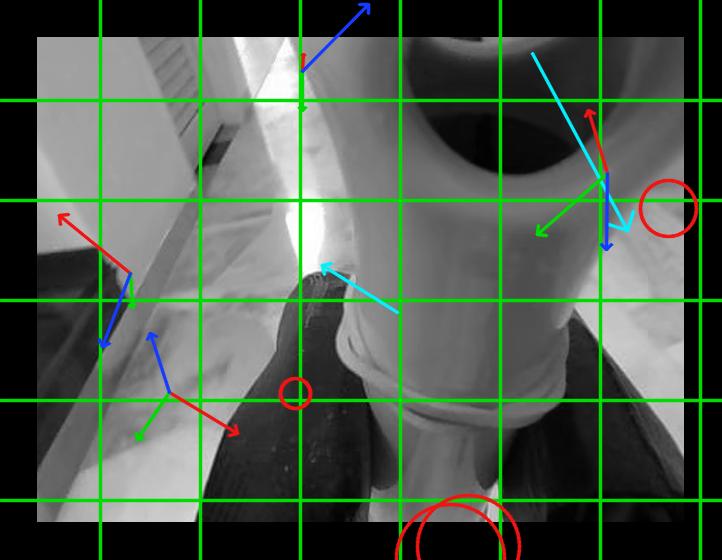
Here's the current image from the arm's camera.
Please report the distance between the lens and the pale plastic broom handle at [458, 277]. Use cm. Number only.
6.2

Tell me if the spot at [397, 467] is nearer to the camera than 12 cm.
yes

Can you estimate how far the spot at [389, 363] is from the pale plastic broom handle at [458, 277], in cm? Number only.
1.2

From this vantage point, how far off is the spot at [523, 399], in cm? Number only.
6.3

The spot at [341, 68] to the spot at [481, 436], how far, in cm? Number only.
4.3

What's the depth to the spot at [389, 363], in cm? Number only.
6.1

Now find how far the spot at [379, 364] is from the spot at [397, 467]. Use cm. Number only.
1.9

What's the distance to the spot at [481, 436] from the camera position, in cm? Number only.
6.6

